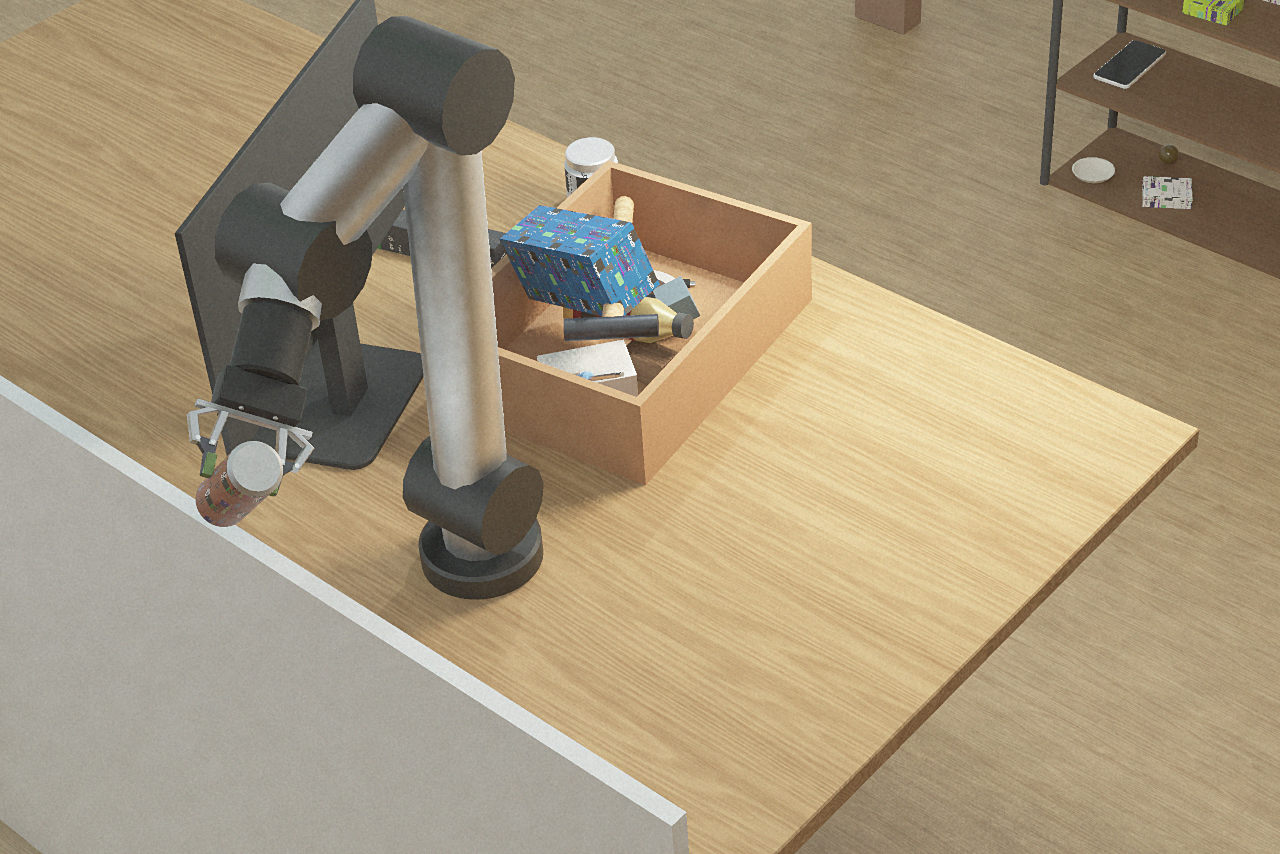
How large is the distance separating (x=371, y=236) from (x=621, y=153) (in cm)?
196.1

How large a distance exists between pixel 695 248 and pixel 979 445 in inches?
19.43

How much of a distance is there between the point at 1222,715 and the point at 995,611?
3.735 feet

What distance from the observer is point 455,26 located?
16.681 feet

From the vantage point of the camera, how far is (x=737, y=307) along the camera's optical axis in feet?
8.703

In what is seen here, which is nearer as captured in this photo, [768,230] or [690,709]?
[690,709]

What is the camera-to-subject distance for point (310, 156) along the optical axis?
253.6cm

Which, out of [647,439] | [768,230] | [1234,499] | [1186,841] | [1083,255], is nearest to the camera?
[647,439]

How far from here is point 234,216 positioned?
2176 millimetres

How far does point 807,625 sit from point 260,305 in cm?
68.9

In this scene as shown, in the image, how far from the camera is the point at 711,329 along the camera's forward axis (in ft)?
8.565

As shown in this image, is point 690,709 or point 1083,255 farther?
point 1083,255

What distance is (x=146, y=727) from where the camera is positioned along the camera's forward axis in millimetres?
2724

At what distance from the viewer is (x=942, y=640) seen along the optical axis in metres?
2.377

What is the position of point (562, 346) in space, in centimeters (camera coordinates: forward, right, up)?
(279.0, -9.7, 10.1)

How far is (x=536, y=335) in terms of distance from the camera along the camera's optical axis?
2.810 meters

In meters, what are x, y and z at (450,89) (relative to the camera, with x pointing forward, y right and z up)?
(2.059, -0.175, 0.312)
